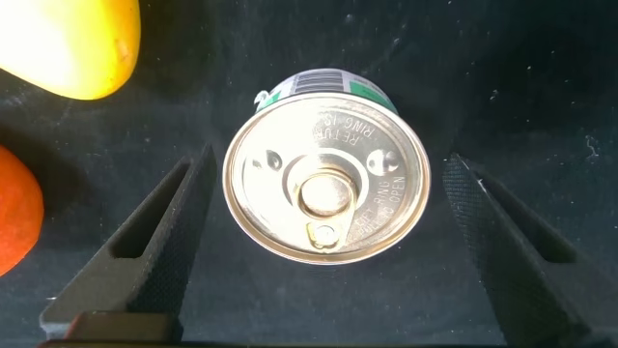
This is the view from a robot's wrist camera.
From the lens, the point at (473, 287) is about 16.8 cm away.
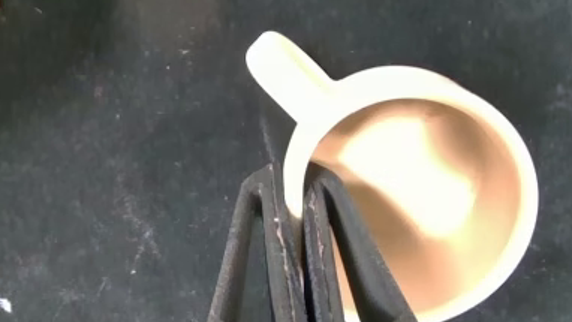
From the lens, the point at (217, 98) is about 13.0 cm away.
